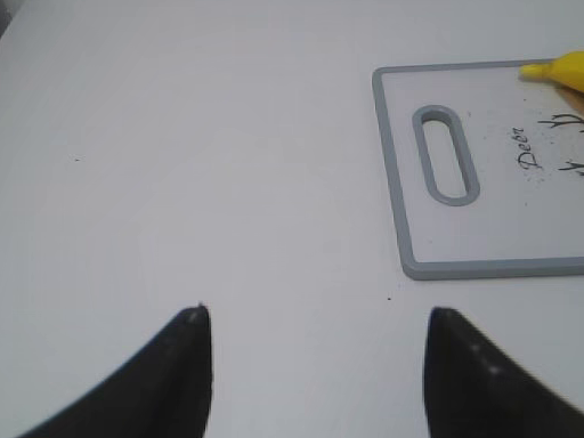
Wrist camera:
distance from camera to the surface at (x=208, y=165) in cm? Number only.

45.9

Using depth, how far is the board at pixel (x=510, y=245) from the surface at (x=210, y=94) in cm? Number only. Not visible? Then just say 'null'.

29.5

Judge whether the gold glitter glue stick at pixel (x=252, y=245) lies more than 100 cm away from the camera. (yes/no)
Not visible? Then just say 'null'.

null

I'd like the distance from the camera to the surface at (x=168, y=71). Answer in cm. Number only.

54.5

